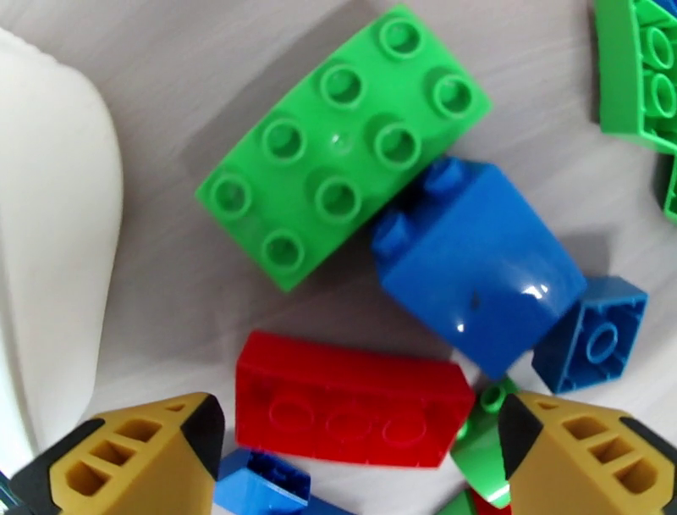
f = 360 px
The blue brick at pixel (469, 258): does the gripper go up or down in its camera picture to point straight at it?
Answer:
Up.
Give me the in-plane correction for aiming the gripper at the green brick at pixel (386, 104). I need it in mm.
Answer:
5 mm right, then 80 mm up.
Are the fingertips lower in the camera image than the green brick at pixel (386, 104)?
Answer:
Yes.
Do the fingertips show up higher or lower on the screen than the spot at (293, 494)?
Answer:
Higher.
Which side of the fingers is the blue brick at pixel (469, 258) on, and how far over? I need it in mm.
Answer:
20 mm right.
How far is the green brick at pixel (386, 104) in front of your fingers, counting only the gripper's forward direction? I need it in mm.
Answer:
13 mm.
